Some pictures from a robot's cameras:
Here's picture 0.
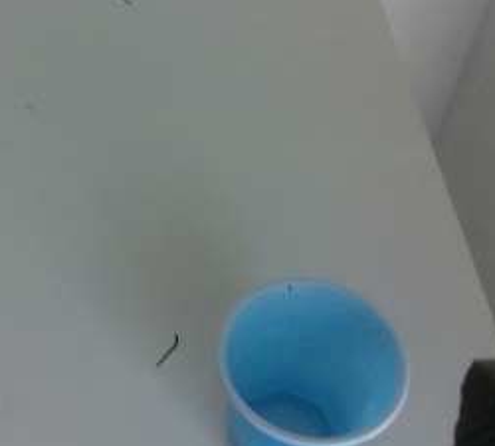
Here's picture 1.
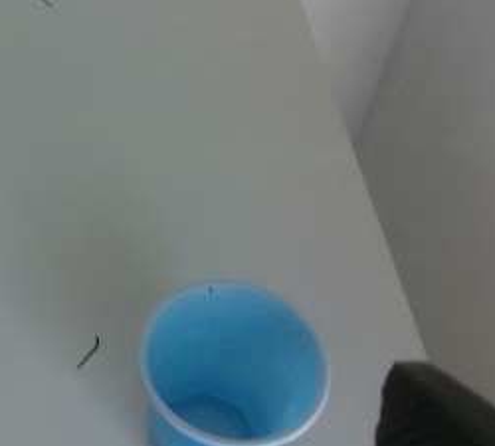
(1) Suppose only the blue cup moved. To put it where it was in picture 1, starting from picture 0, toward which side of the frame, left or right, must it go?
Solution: Left.
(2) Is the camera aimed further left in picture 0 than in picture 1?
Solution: Yes.
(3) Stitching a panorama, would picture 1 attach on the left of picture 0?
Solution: No.
